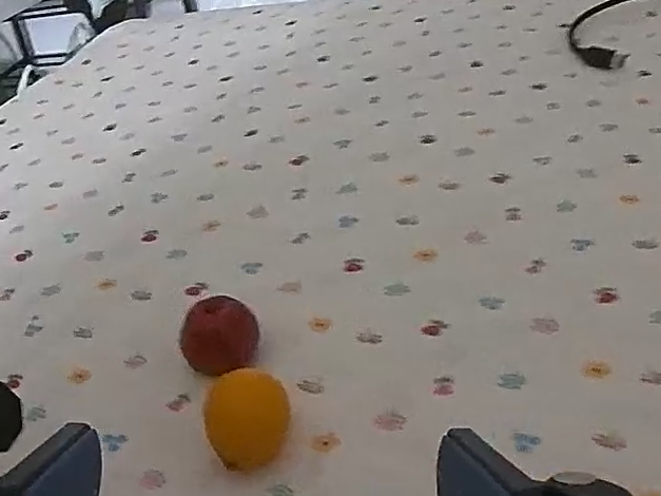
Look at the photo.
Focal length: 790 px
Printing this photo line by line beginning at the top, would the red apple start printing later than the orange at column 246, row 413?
no
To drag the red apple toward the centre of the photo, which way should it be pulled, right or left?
right
